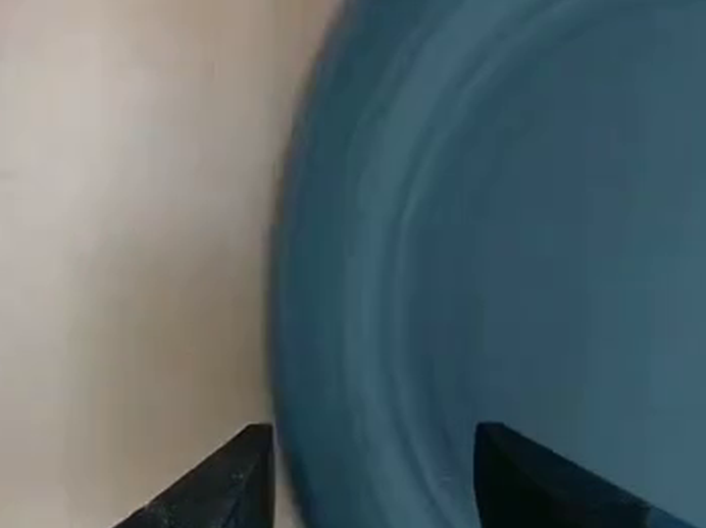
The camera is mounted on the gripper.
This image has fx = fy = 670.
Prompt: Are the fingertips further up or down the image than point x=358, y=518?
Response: Up.

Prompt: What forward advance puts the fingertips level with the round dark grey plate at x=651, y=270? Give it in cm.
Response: 3.7 cm.

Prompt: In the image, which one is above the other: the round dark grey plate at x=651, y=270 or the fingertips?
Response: The round dark grey plate at x=651, y=270.

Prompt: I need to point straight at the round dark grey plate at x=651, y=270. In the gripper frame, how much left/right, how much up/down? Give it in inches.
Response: Right 2.3 in and up 0.8 in.

